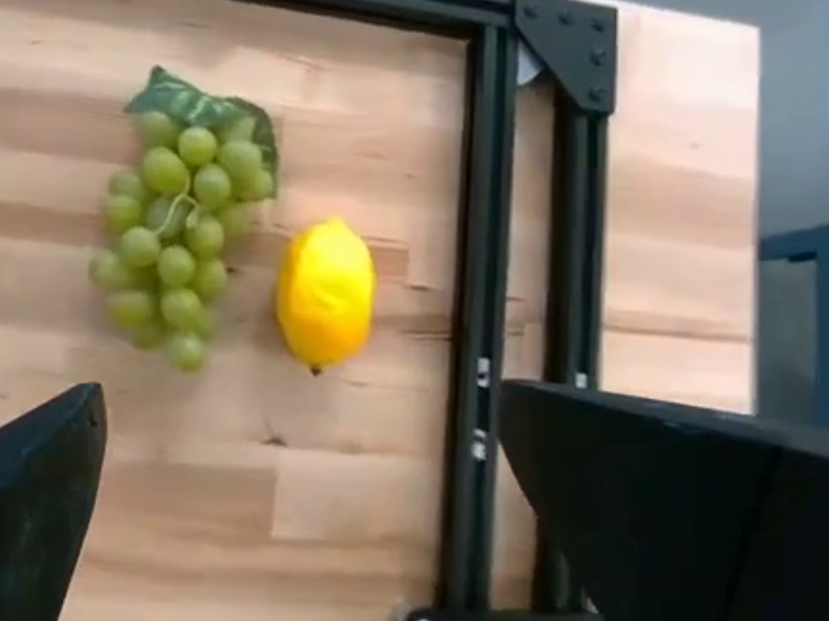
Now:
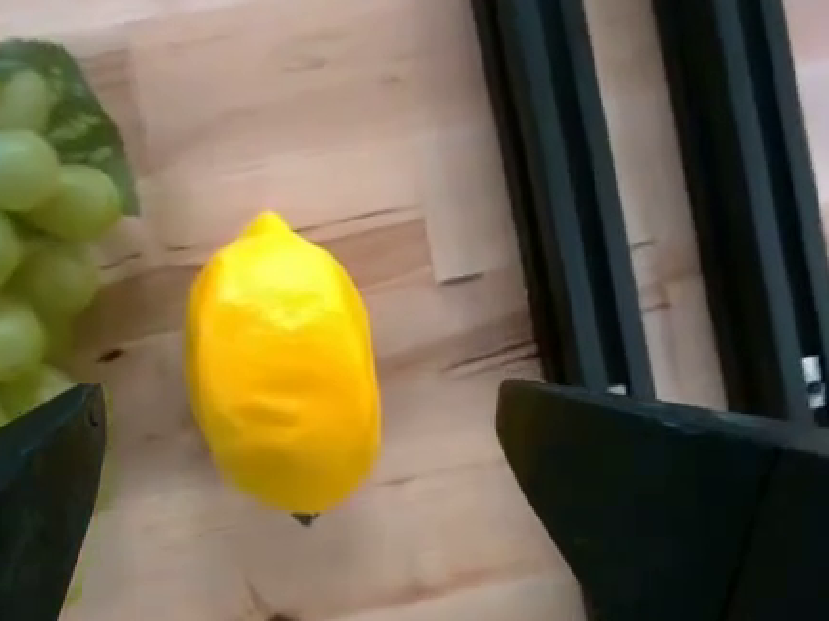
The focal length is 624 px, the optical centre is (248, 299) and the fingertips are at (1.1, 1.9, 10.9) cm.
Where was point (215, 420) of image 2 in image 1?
[296, 298]
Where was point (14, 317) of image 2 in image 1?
[213, 226]
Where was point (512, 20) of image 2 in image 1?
[478, 160]
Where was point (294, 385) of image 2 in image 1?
[338, 293]
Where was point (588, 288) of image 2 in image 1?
[482, 308]
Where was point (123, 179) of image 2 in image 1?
[275, 180]
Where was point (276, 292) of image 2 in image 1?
[339, 250]
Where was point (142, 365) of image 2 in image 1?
[245, 280]
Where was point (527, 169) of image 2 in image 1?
[467, 242]
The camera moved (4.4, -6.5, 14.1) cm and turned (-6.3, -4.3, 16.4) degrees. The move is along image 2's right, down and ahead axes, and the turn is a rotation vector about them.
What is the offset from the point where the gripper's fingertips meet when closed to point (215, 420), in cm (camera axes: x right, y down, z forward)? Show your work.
Match in image 1: (296, 298)
Lens distortion: small
Without the rotation = (296, 298) rotated by (6.3, 4.3, -16.4) degrees = (331, 209)
Parallax in y = 209 - 420 = -211 px
Pixels from centre = 209 - 299 = -90 px
Depth = (focal length * move down - pixels from centre * move ahead) / parallax = (624 * (-6.5) - (-90) * 14.1) / (-211) = (-4056 - (-1269)) / (-211) = -2787 / (-211) = 13.2 cm
Right of the camera = (x - centre x) * depth / focal length = (215 - 248) * 13.2 / 624 = -0.7 cm
Down from the camera = (y - centre y) * depth / focal length = (420 - 299) * 13.2 / 624 = 2.6 cm
From the fingertips = (right, down, depth) - fingertips = (-0.7, 2.6, 13.2) - (1.1, 1.9, 10.9) = (-1.8, 0.7, 2.3) cm
Between the fingers? no
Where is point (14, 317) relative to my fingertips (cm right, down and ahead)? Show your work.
Match in image 1: (213, 226)
Lens distortion: small
Without the rotation = (213, 226) rotated by (6.3, 4.3, -16.4) degrees = (230, 163)
Parallax in x = 230 - 14 = 216 px
Pixels from centre = 230 - 248 = -18 px
Depth = (focal length * move right - pixels from centre * move ahead) / parallax = (624 * 4.4 - (-18) * 14.1) / 216 = (2745.6 - (-253.8)) / 216 = 2999.4 / 216 = 13.9 cm
Right of the camera = (x - centre x) * depth / focal length = (14 - 248) * 13.9 / 624 = -5.2 cm
Down from the camera = (y - centre y) * depth / focal length = (317 - 299) * 13.9 / 624 = 0.4 cm
From the fingertips = (right, down, depth) - fingertips = (-5.2, 0.4, 13.9) - (1.1, 1.9, 10.9) = (-6.3, -1.5, 3.0) cm
Between the fingers? no
